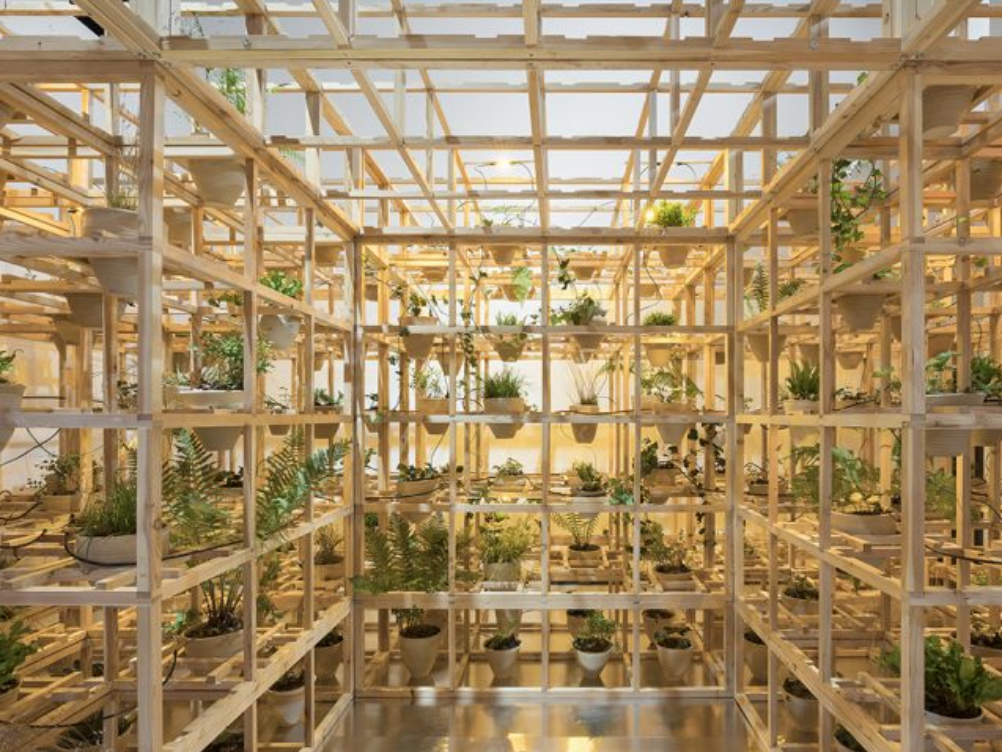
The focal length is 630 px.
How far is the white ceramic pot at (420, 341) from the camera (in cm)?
425.8
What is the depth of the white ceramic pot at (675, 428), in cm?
434.8
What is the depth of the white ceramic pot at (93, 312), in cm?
301.4
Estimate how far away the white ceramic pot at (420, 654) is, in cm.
430.5
